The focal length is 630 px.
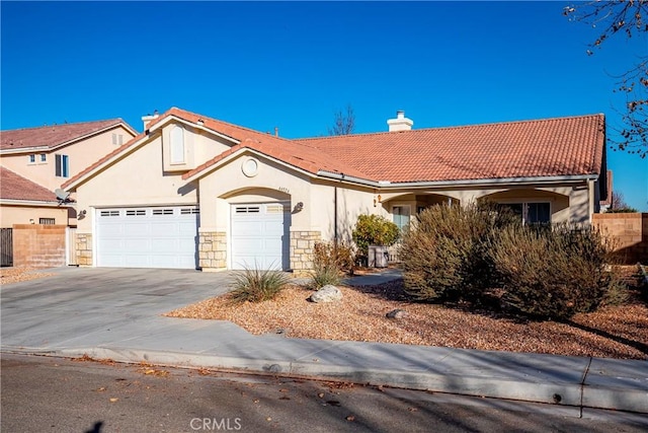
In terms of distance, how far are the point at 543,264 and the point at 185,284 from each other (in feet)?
34.0

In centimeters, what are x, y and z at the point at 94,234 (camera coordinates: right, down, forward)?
(-847, 67, 2328)

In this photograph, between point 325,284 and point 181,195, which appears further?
point 181,195

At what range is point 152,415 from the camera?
662cm

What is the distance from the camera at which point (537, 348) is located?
29.2ft

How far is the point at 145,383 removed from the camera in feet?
26.5

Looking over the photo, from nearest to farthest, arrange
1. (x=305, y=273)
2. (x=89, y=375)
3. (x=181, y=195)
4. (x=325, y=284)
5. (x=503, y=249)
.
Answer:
(x=89, y=375) → (x=503, y=249) → (x=325, y=284) → (x=305, y=273) → (x=181, y=195)

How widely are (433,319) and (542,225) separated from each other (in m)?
3.24

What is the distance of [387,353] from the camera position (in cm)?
898

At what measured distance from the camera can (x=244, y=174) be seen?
64.3ft

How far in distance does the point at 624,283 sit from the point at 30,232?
21.2 metres

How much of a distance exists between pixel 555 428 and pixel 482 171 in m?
16.4

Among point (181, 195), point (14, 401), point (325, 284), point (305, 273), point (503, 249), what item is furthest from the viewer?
point (181, 195)

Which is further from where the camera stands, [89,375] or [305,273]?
[305,273]

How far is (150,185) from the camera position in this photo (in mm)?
22188

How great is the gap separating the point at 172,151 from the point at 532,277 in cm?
1464

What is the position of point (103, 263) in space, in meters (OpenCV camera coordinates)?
(-8.09, 1.71, 23.16)

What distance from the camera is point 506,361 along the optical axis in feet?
27.0

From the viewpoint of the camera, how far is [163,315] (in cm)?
1300

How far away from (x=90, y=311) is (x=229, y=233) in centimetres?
694

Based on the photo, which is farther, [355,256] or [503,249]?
[355,256]

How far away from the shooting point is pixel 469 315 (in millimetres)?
11172

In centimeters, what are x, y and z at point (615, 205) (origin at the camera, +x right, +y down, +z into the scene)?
(2556, -98, 5538)
